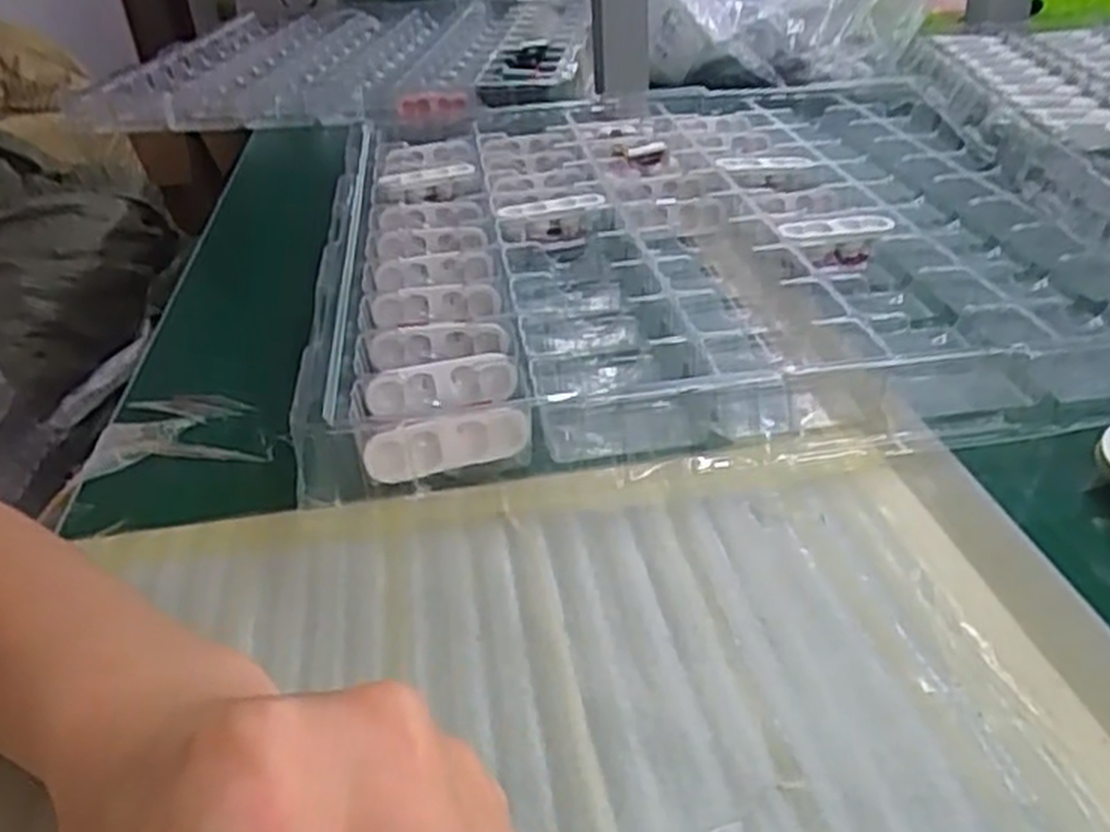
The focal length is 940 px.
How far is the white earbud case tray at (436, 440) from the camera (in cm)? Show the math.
Endpoints: (361, 462), (531, 423)
Real span ≈ 6.8 cm
Span in the image = √((531 − 361)² + (462 − 423)²) = 174 px
Distance from the camera = focal length × real span ÷ span in the image = 940 × 6.8 ÷ 174 = 36.7 cm
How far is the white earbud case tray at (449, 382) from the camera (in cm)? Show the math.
Endpoints: (363, 398), (517, 374)
Real span ≈ 6.6 cm
Span in the image = √((517 − 363)² + (398 − 374)²) = 156 px
Distance from the camera = focal length × real span ÷ span in the image = 940 × 6.6 ÷ 156 = 39.8 cm
